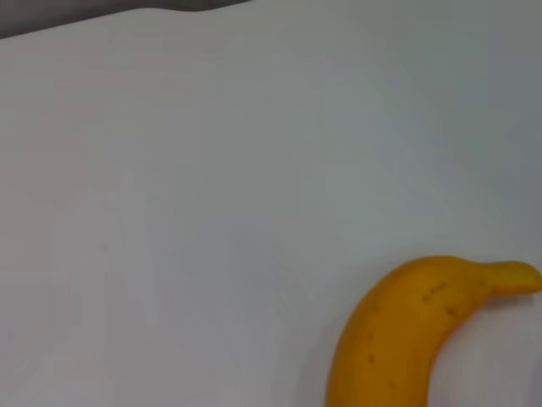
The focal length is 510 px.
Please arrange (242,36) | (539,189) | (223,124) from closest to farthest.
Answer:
(539,189) → (223,124) → (242,36)

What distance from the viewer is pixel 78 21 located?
16.37 inches

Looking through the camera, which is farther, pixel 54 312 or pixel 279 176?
pixel 279 176

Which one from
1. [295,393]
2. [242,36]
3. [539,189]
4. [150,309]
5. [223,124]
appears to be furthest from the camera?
[242,36]

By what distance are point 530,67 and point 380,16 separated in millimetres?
110

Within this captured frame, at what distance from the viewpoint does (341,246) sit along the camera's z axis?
0.882 ft

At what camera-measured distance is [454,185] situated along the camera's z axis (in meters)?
0.288

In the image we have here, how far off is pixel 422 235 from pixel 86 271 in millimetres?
176

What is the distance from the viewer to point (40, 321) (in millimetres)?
255

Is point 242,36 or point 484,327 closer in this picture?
point 484,327

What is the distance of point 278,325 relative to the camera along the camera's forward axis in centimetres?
24.5

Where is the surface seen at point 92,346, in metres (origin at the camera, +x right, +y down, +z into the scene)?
(-0.081, 0.066, 0.245)

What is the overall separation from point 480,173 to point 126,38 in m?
0.272

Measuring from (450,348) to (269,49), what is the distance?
23.7cm

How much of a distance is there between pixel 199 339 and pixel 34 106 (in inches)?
8.48

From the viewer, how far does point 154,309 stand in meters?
0.254

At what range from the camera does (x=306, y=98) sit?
0.339m

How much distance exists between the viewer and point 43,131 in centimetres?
34.1

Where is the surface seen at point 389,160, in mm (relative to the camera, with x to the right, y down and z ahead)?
(73, -26, 302)

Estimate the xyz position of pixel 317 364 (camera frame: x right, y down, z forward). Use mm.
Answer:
(23, 71, 232)

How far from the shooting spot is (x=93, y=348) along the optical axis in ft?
0.802

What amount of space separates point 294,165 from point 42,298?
6.04 inches

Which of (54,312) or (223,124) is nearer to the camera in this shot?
(54,312)
